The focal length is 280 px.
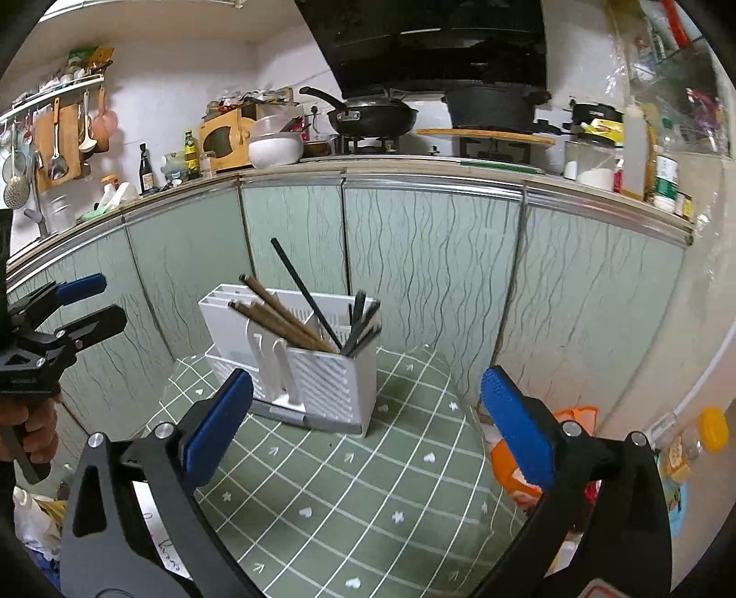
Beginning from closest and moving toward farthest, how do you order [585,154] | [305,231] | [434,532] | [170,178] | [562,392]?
[434,532] → [585,154] → [562,392] → [305,231] → [170,178]

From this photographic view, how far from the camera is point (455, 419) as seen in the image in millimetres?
383

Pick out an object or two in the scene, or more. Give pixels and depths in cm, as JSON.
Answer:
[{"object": "holder", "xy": [295, 359], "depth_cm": 30.4}]

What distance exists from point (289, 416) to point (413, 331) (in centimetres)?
50.7

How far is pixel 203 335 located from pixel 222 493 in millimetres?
768

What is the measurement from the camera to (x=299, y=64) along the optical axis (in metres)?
1.132

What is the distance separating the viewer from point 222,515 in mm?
240

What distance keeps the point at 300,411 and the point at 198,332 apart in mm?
736

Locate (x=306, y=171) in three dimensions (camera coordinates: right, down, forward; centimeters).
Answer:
(-16.8, -34.7, 73.9)

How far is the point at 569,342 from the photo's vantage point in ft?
1.789

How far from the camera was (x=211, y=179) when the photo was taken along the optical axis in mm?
798

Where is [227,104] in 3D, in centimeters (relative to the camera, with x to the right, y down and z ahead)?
(-63.7, -87.4, 97.6)

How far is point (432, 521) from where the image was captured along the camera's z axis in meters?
0.244

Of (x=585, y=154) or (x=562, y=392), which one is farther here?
(x=562, y=392)

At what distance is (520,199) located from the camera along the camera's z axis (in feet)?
1.635

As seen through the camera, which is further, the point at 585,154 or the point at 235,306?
the point at 585,154

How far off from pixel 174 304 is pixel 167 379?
273 mm

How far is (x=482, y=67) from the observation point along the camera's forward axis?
1.823ft
